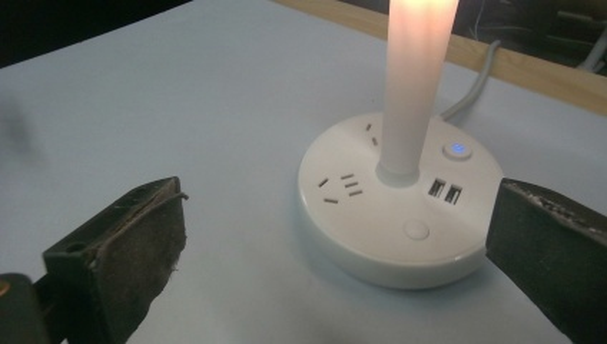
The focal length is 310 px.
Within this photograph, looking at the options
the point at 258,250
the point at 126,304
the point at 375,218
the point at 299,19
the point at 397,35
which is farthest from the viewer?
the point at 299,19

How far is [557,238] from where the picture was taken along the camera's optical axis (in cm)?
6.8

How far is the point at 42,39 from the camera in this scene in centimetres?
45.2

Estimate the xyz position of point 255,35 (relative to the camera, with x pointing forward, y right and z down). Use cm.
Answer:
(39.3, -6.0, -17.3)

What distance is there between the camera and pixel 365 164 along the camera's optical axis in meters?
0.19

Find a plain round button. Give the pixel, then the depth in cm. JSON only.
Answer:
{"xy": [417, 231], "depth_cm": 15.3}

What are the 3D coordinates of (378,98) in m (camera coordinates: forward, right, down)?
(0.280, 0.068, -0.066)

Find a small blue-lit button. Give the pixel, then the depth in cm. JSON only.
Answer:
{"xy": [457, 151], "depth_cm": 18.3}

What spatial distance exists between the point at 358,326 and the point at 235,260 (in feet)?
0.26

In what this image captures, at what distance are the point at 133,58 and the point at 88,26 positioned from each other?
18.2 cm

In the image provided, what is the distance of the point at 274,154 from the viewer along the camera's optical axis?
24.3 cm

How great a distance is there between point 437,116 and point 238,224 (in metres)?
0.17

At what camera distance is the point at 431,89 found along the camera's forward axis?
133 millimetres

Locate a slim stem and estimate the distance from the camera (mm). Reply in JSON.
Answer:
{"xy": [411, 93], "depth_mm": 133}

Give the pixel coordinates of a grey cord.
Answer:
(476,88)

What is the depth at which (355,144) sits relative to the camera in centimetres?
19.9

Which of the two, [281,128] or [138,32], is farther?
[138,32]

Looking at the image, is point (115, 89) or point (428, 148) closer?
point (428, 148)

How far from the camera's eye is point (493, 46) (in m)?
0.34

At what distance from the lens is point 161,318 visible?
165 millimetres

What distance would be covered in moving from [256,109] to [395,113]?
0.549 ft
